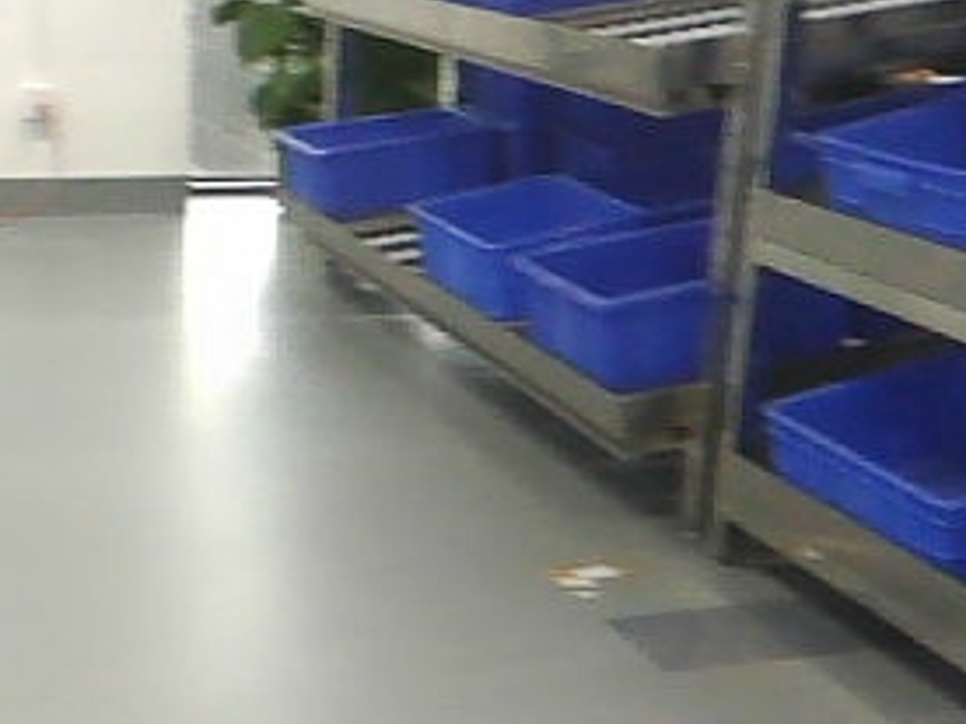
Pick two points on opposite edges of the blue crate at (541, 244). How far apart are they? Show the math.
Real size ≈ 43.5 cm
Opposite edges: (425, 272), (643, 220)
Size in the image = sqrt((643 - 425)^2 + (272 - 220)^2) = 224 px
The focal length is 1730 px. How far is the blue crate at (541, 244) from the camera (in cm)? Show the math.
Depth = focal length * real size / size in the image = 1730 * 43.5 / 224 = 336.0 cm
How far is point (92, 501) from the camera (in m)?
2.745
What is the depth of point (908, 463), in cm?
244.0
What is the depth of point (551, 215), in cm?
342.9
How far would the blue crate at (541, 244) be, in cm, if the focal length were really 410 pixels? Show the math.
Depth = focal length * real size / size in the image = 410 * 43.5 / 224 = 79.6 cm
